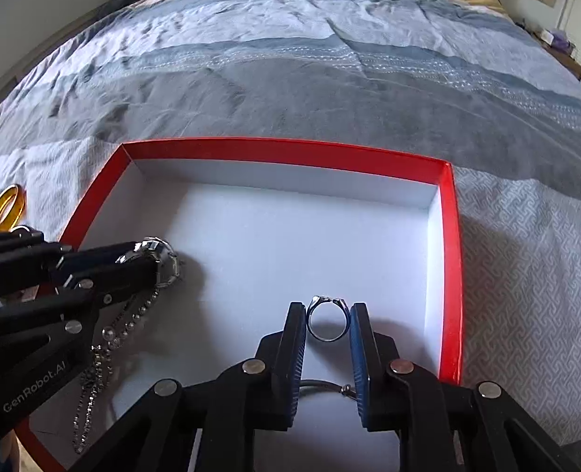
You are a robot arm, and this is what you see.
Would you say the point at <294, 224> or the point at <252, 75> is farther from the camera? point at <252, 75>
Using depth, how far is the point at <361, 162> from the point at <242, 113>? I need it in mm. A rough figure will do. 137
Which is nearer to us in this shot, the point at <361, 162> or the point at <242, 113>? point at <361, 162>
How far is the point at <216, 198> from where the picture was taken? I need it in mm. A rough figure will do. 171
Is the point at <376, 379> set back farther from the camera than the point at <559, 334>? Reply YES or NO. NO
So how far is the point at <376, 379> from the point at <559, 334>? I need it in mm. A rough figure will do. 128
